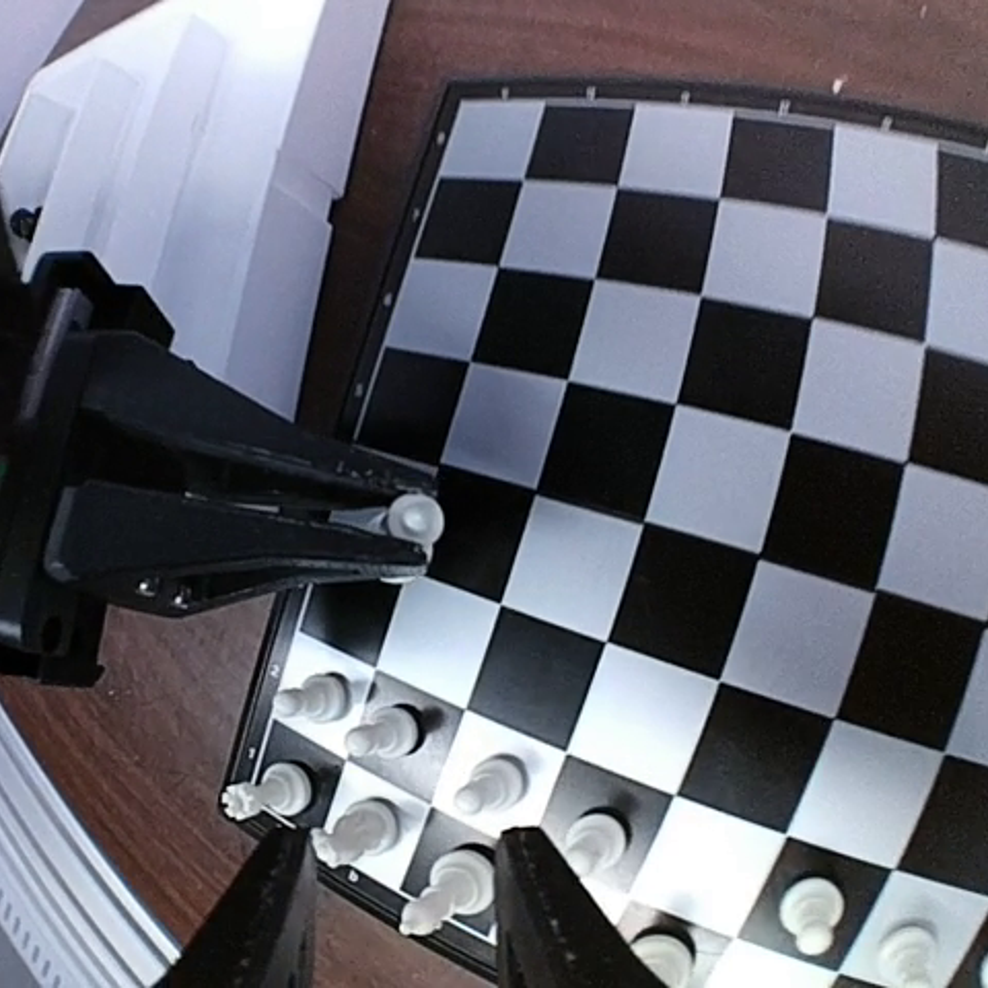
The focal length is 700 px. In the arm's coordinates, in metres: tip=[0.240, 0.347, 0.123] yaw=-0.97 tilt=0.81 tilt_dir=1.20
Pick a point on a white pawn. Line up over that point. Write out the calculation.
White pawn: at (457, 890)
Where the gripper would land: (585, 760)
Error right in the picture ≈ -0.033 m
Error up in the picture ≈ -0.037 m
Picture right, in the arm's axes = (cos(yaw), sin(yaw)) = (cos(-0.97), sin(-0.97)) = (0.565, -0.825)
Picture up, in the arm's axes = (-sin(yaw), cos(yaw)) = (0.825, 0.565)
Move = error right × picture right + error up × picture up = -0.033 × (0.565, -0.825) + (-0.037) × (0.825, 0.565) = (-0.049, 0.006) m
Target = tip + move = (0.240, 0.347) + (-0.049, 0.006) = (0.191, 0.353) m
Length of the move = √((-0.049)² + 0.006²) = 0.049 m
Lined up before the move (within 0.02 m)? 0.049 ≥ 0.02, so no
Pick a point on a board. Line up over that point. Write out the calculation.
Board: at (700, 348)
Where the gripper would land: (585, 760)
Error right in the picture ≈ 0.040 m
Error up in the picture ≈ 0.105 m
Picture right, in the arm's axes = (cos(yaw), sin(yaw)) = (cos(-0.97), sin(-0.97)) = (0.565, -0.825)
Picture up, in the arm's axes = (-sin(yaw), cos(yaw)) = (0.825, 0.565)
Move = error right × picture right + error up × picture up = 0.040 × (0.565, -0.825) + 0.105 × (0.825, 0.565) = (0.109, 0.026) m
Target = tip + move = (0.240, 0.347) + (0.109, 0.026) = (0.349, 0.373) m
Length of the move = √(0.109² + 0.026²) = 0.112 m
Lined up before the move (within 0.02 m)? 0.112 ≥ 0.02, so no
